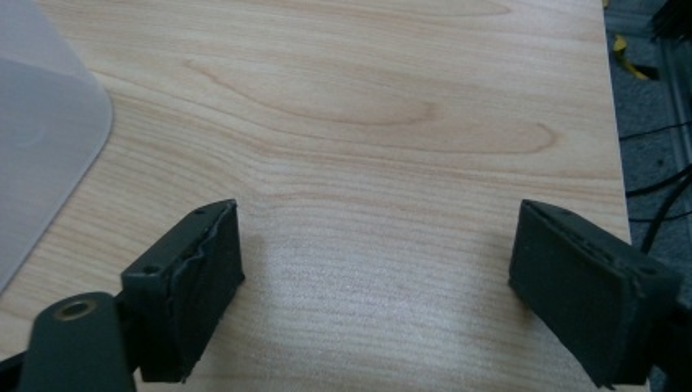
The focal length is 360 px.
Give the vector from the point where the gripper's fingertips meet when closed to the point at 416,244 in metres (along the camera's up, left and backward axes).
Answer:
(-0.008, -0.013, 0.006)

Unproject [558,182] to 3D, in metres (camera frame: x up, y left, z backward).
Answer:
(0.004, -0.070, -0.115)

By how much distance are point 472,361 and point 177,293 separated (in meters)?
0.075

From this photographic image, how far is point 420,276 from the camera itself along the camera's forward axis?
4.04 inches

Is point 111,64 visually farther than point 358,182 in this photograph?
Yes

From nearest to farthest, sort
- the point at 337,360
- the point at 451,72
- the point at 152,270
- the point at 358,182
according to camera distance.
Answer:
the point at 152,270, the point at 337,360, the point at 358,182, the point at 451,72

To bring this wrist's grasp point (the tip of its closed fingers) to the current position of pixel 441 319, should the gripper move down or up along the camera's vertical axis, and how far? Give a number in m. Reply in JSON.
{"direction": "down", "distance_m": 0.028}

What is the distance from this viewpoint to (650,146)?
36.46 inches

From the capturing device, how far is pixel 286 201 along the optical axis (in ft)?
0.371

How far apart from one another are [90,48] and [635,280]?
188 mm

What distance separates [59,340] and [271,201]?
0.221 feet

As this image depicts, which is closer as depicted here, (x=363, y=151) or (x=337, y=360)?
(x=337, y=360)

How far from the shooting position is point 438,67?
0.451 ft

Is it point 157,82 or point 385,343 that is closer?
point 385,343

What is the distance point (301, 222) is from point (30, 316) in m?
0.079

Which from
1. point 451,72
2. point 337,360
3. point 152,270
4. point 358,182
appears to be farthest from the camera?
point 451,72

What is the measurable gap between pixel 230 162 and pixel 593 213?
0.386 ft

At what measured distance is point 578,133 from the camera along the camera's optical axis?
0.124 metres

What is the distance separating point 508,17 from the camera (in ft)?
0.491

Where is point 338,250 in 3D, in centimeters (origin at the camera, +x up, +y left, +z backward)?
(-1.6, 0.2, -10.6)

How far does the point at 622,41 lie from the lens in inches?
43.47

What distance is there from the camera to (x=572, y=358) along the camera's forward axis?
0.303 feet

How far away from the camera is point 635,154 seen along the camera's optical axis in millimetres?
916

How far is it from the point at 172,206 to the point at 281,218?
35mm

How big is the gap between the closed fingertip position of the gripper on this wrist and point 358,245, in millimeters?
11

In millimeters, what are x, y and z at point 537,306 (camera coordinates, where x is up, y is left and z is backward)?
(-25, -43, -79)

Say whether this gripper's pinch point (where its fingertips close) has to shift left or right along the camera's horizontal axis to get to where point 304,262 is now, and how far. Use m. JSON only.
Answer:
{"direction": "left", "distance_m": 0.021}
